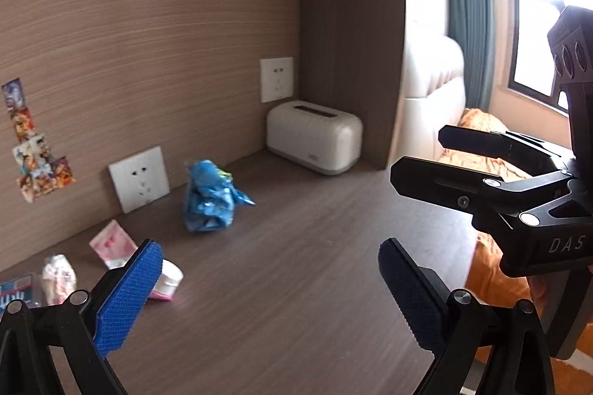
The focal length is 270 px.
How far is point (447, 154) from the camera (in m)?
1.06
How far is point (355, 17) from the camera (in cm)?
39.8
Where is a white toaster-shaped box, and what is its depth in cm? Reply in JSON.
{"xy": [313, 143], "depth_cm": 44.3}
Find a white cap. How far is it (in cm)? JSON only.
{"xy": [170, 275], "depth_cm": 23.1}
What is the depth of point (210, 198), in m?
0.31
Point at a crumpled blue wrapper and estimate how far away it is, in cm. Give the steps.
Pixel: (210, 197)
Opposite edges: (188, 176), (229, 226)
Apparent size = √((229 − 188)² + (226 − 176)²) = 65 px
Actual size ≈ 8.1 cm
Distance = focal length × actual size ÷ apparent size = 270 × 8.1 ÷ 65 = 33.6 cm
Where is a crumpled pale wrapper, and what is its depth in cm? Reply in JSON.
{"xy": [59, 276], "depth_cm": 20.0}
